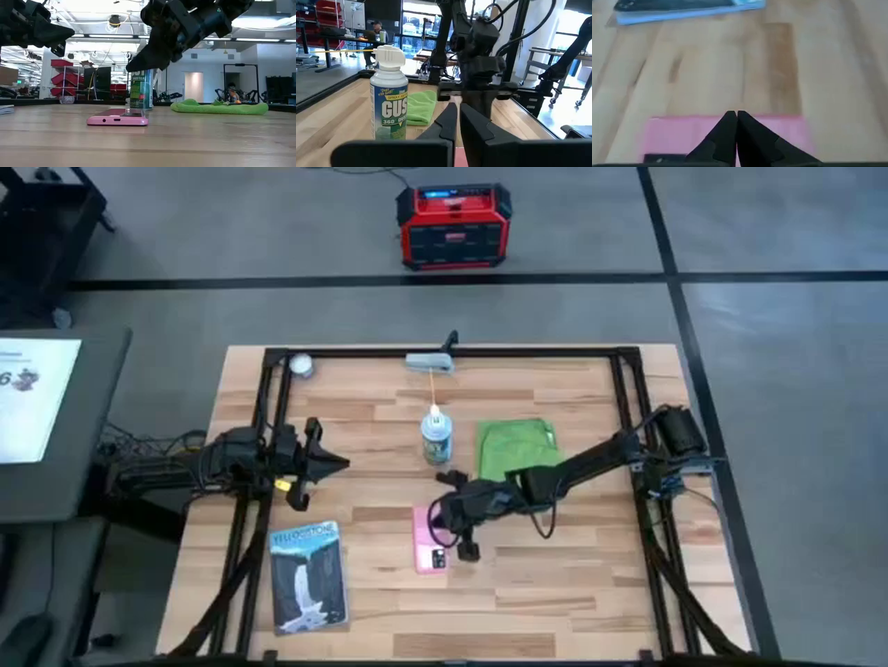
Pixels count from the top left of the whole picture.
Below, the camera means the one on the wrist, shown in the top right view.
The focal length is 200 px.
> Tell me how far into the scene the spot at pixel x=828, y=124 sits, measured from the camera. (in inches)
About 7.7 inches from the camera.
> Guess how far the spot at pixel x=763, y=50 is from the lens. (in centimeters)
It's roughly 25.0 centimeters from the lens.
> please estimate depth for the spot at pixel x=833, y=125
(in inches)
Close to 7.7 inches.
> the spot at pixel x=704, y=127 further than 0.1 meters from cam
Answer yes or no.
yes
